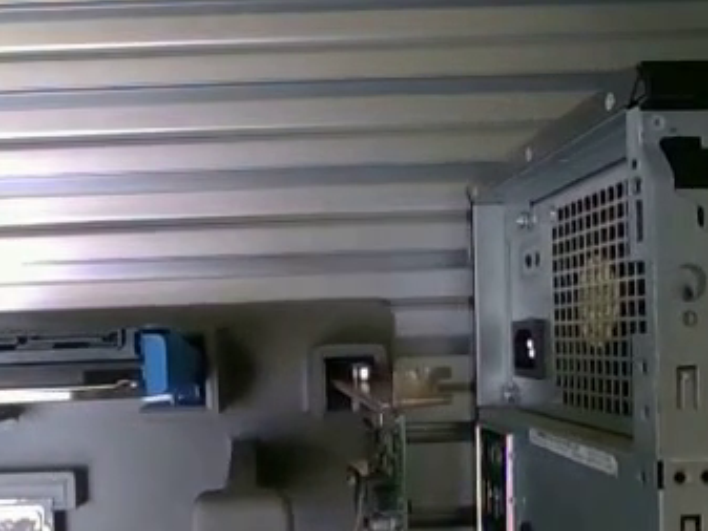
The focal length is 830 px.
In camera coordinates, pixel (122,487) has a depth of 35.4 centimetres.
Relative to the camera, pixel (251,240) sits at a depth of 37.9 centimetres.
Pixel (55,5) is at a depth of 37.7 centimetres.
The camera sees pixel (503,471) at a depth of 33.4 centimetres.
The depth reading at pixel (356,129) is 38.9 centimetres.
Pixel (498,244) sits 38.2 centimetres from the camera.
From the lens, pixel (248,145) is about 38.2 centimetres away.
